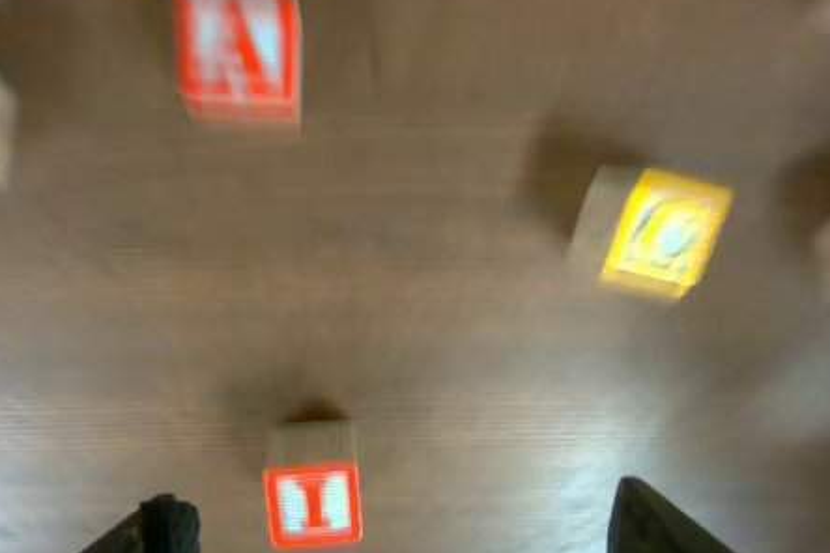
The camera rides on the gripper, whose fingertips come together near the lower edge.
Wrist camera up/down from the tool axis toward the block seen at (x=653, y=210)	up
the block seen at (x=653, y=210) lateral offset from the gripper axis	8.0 centimetres right
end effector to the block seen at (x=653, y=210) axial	10.1 centimetres
